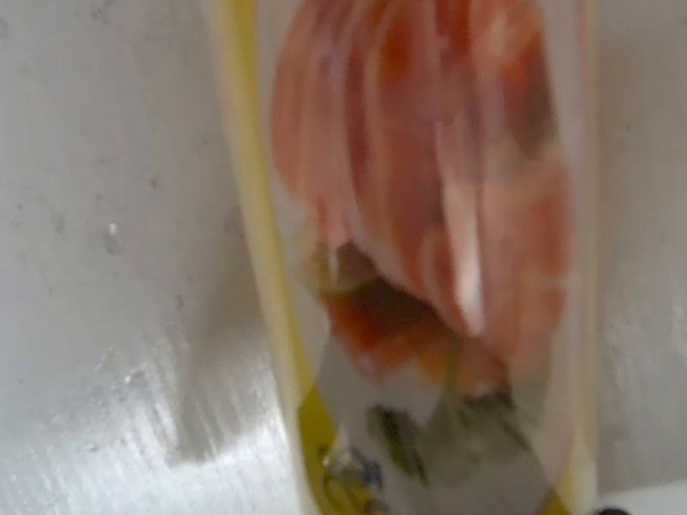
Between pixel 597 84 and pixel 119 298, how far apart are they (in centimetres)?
8.3

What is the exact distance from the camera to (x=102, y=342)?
102 millimetres

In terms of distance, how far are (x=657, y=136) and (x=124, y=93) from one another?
0.081 m

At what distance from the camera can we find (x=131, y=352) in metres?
0.103

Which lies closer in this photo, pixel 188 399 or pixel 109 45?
pixel 109 45

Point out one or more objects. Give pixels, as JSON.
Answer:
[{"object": "yellow plastic wrap roll", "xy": [411, 125]}]

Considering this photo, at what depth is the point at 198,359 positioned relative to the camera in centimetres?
10.3

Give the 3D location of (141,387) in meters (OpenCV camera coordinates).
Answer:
(-0.037, 0.022, 0.105)

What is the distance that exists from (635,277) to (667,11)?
3.8 centimetres

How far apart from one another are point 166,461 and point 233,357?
2.6 cm

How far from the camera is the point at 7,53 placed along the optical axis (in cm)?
8.5

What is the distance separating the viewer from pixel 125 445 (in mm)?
110

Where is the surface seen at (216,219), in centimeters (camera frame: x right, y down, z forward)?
(-2.1, -0.6, 9.4)

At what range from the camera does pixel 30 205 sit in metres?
0.093

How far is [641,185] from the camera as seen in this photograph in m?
0.088

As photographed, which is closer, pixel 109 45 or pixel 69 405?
pixel 109 45

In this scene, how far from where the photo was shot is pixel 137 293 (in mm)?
99
